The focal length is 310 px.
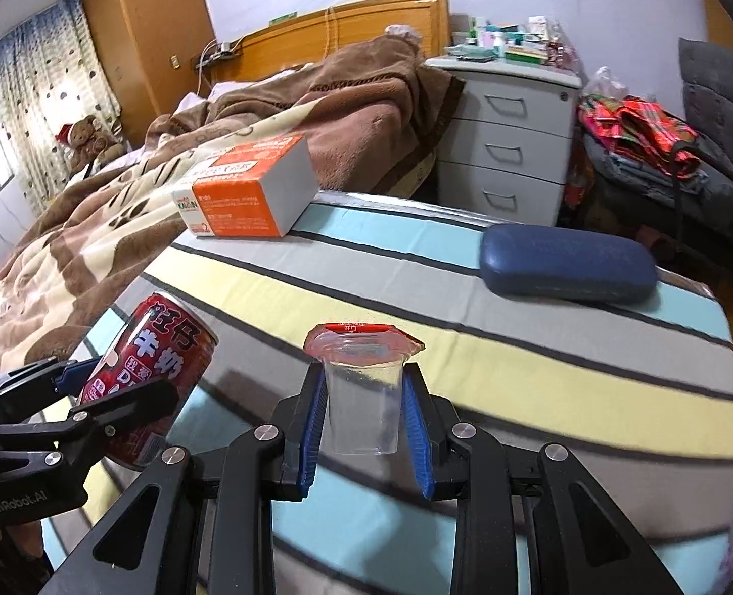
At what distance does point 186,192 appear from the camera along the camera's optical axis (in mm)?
254

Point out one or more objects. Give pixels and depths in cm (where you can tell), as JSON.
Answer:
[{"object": "brown blanket", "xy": [114, 214], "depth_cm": 51.8}, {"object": "orange-and-white box", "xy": [250, 194], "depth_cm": 24.7}, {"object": "striped bedspread", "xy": [518, 366], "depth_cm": 16.8}, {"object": "dark blue glasses case", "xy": [569, 265]}]

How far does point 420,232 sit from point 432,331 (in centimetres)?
10.4

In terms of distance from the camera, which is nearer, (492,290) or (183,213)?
(492,290)

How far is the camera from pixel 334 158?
0.524m

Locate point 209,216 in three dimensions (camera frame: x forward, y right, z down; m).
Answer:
(0.274, -0.156, -0.081)

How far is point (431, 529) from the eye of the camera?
0.117 meters

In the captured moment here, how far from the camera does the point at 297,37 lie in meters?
1.050

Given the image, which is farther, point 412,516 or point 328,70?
point 328,70

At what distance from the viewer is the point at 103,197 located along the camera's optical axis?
0.557m

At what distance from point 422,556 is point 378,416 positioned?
84mm

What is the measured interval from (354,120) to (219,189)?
1.490ft

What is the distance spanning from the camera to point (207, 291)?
0.253m

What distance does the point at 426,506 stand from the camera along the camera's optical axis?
0.413ft

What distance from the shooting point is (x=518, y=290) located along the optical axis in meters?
0.197

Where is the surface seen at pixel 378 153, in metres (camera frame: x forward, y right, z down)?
(0.613, 0.028, -0.307)

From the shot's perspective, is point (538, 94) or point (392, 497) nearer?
point (392, 497)

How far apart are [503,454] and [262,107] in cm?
98.0
